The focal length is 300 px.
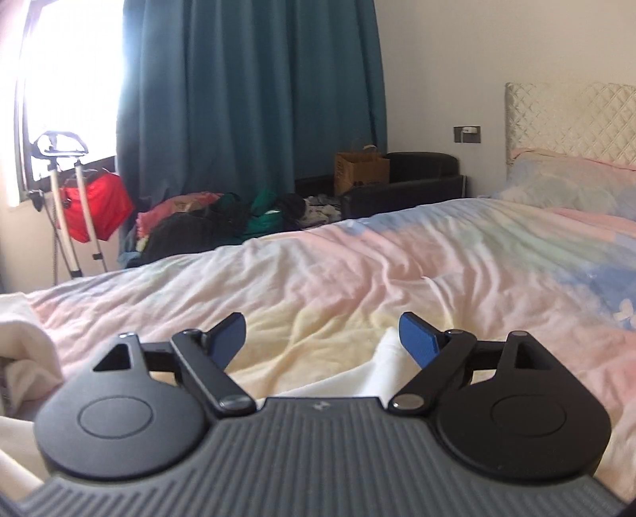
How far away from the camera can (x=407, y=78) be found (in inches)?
55.42

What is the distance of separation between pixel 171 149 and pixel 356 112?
102.0 cm

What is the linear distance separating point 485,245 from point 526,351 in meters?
0.477

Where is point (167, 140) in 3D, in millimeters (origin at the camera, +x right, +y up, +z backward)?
(-747, 512, -1199)

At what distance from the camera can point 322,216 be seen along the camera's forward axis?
1.218m

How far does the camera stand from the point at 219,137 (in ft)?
4.309

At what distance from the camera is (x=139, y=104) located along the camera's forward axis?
43.20 inches

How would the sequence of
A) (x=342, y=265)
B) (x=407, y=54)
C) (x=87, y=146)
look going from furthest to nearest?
(x=407, y=54)
(x=87, y=146)
(x=342, y=265)

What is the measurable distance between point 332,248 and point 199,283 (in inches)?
9.00

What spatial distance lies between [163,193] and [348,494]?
1.438 m

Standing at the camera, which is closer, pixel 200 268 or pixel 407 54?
pixel 200 268

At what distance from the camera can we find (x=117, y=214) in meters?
0.990

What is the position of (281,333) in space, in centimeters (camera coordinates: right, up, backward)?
(-4.9, -9.9, -32.8)

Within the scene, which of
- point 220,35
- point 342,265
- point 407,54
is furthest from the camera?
point 407,54

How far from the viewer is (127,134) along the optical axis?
1115mm

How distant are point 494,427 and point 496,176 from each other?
1.358 metres

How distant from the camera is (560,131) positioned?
73.6 cm

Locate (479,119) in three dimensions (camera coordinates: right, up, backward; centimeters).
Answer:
(71.2, 58.8, -112.5)

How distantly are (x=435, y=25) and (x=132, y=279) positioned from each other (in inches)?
64.96

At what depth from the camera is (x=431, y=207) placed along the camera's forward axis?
0.703 metres

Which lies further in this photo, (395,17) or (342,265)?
(395,17)

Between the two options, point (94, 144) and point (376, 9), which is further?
point (376, 9)

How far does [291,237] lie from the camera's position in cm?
57.0
